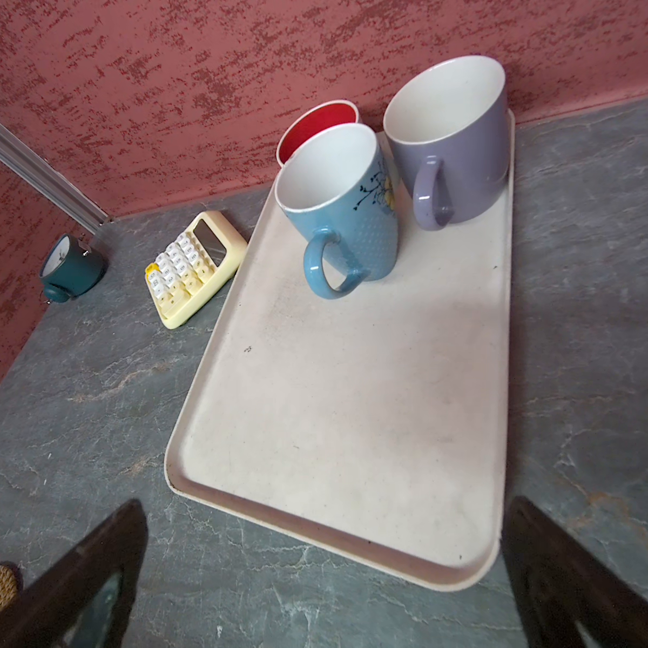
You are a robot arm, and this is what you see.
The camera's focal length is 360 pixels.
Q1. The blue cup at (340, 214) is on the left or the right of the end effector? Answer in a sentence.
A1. Horizontally, the blue cup at (340, 214) is offset from the gripper to the right.

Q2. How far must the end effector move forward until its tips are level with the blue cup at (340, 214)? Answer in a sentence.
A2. The approach depth from the fingertips to the blue cup at (340, 214) is about 18.8 cm.

